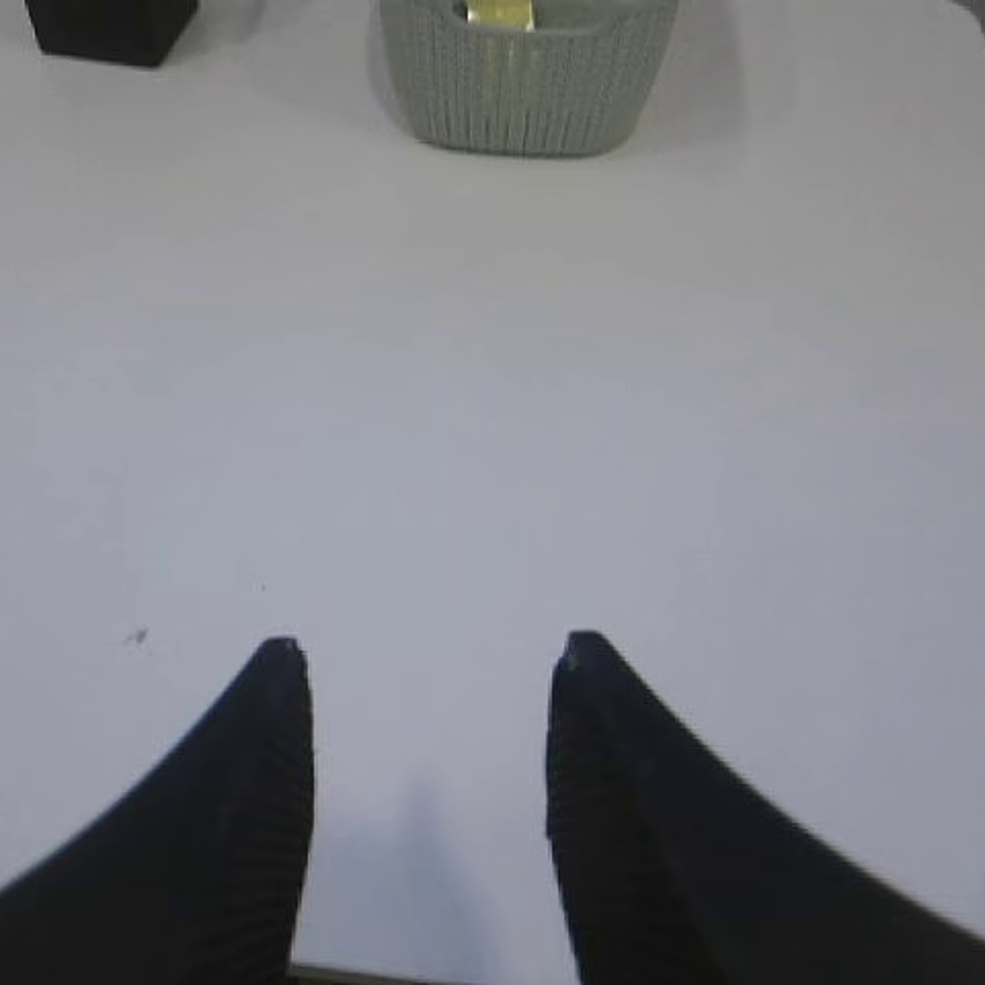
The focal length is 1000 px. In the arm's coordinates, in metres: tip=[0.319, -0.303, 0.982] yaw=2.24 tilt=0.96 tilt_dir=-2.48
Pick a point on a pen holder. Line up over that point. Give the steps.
Pen holder: pixel (557, 91)
Going straight down, the gripper lands at: (409, 900)
Offset right in the picture ~ 0.074 m
Offset up in the picture ~ 0.360 m
Picture right, in the arm's axes = (cos(yaw), sin(yaw)) = (cos(2.24), sin(2.24)) = (-0.620, 0.784)
Picture up, in the arm's axes = (-sin(yaw), cos(yaw)) = (-0.784, -0.620)
Move = offset right * picture right + offset up * picture up = 0.074 * (-0.620, 0.784) + 0.360 * (-0.784, -0.620) = (-0.328, -0.165) m
Target = tip + move = (0.319, -0.303) + (-0.328, -0.165) = (-0.009, -0.468) m
Distance to move = sqrt((-0.328)**2 + (-0.165)**2) = 0.367 m
Lined up before the move (within 0.02 m)? 0.367 >= 0.02, so no
